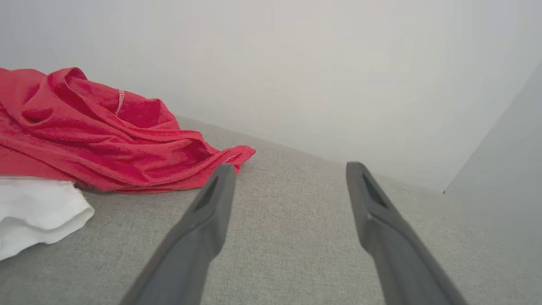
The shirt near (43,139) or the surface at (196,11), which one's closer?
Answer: shirt near (43,139)
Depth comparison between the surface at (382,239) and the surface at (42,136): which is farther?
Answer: surface at (42,136)
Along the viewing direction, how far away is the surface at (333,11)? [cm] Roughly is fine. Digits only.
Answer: 51
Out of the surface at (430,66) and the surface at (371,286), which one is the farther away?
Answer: surface at (430,66)
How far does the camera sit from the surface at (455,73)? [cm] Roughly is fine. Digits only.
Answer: 59
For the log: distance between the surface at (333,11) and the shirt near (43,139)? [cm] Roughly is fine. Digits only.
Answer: 49
